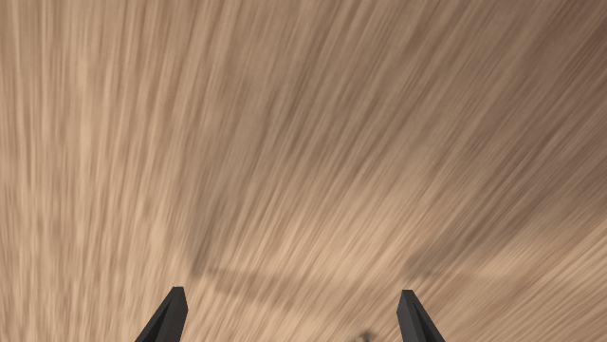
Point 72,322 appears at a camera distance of 170 millimeters.
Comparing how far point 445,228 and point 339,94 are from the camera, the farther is point 445,228.
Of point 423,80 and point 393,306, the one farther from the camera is point 393,306.
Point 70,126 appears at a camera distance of 115 millimeters.
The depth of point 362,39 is 101 millimeters.
